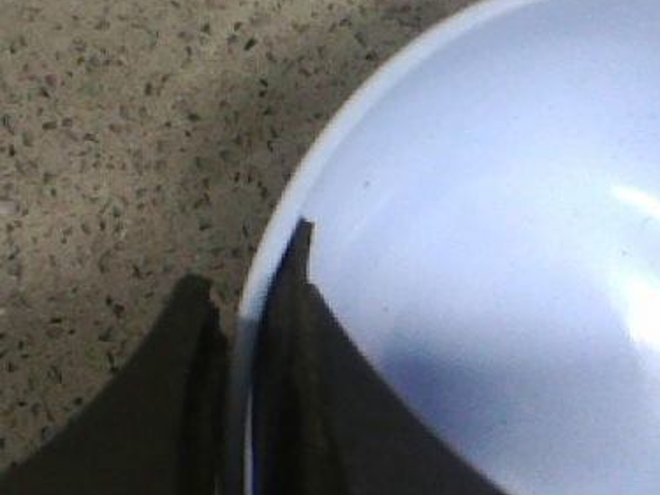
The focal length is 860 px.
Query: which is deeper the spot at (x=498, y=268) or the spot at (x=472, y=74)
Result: Between the spot at (x=498, y=268) and the spot at (x=472, y=74), the one lying at greater depth is the spot at (x=498, y=268).
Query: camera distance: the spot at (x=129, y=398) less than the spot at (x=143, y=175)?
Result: yes
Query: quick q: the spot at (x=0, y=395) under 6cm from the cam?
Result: no
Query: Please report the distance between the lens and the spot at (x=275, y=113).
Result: Along the camera's viewing axis, the spot at (x=275, y=113) is 17.0cm out.
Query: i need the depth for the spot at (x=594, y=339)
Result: The distance between the lens and the spot at (x=594, y=339) is 18.1cm.
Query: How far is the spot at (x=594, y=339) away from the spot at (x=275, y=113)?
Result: Taking depth into account, the spot at (x=594, y=339) and the spot at (x=275, y=113) are 7.7cm apart.
